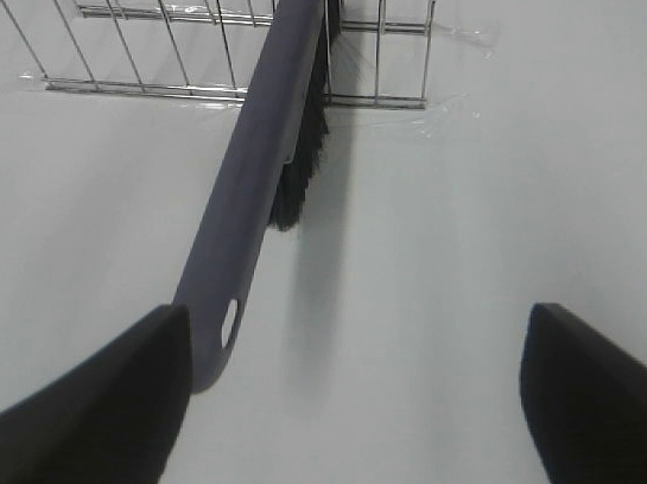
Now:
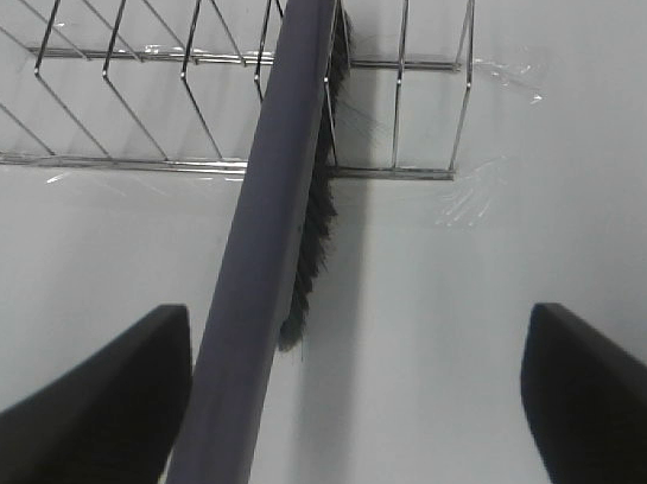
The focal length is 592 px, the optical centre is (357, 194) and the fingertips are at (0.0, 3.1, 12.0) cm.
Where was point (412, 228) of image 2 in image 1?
[392, 143]
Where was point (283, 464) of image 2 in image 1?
[280, 315]
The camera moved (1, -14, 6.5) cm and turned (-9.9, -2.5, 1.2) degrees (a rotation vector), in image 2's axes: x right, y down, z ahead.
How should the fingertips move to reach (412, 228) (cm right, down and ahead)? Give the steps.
Match in image 1: (392, 143)
Lens distortion: small
With the camera's turn undone = (392, 143) rotated by (9.9, 2.5, -1.2) degrees = (417, 36)
Parallax in y = 36 − 228 = -192 px
Pixels from centre = 36 − 194 = -158 px
Depth = (focal length × move down − pixels from centre × move ahead) / parallax = (592 × (-14) − (-158) × 6.5) / (-192) = (-8288 − (-1027)) / (-192) = -7261 / (-192) = 37.8 cm
Right of the camera = (x − centre x) × depth / focal length = (412 − 357) × 37.8 / 592 = 3.5 cm
Down from the camera = (y − centre y) × depth / focal length = (228 − 194) × 37.8 / 592 = 2.2 cm
Offset = (right, down, depth) − fingertips = (3.5, 2.2, 37.8) − (0.0, 3.1, 12.0) = (3.5, -0.9, 25.8) cm
If I closed now, would that point be between the fingertips? no
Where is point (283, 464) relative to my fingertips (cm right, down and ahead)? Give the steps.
Match in image 1: (280, 315)
Lens distortion: small
With the camera's turn undone = (280, 315) rotated by (9.9, 2.5, -1.2) degrees = (309, 212)
Parallax in y = 212 − 464 = -252 px
Pixels from centre = 212 − 194 = 18 px
Depth = (focal length × move down − pixels from centre × move ahead) / parallax = (592 × (-14) − 18 × 6.5) / (-252) = (-8288 − 117) / (-252) = -8405 / (-252) = 33.4 cm
Right of the camera = (x − centre x) × depth / focal length = (283 − 357) × 33.4 / 592 = -4.2 cm
Down from the camera = (y − centre y) × depth / focal length = (464 − 194) × 33.4 / 592 = 15.2 cm
Offset = (right, down, depth) − fingertips = (-4.2, 15.2, 33.4) − (0.0, 3.1, 12.0) = (-4.2, 12.1, 21.4) cm
If I closed now, would that point be between the fingertips? no
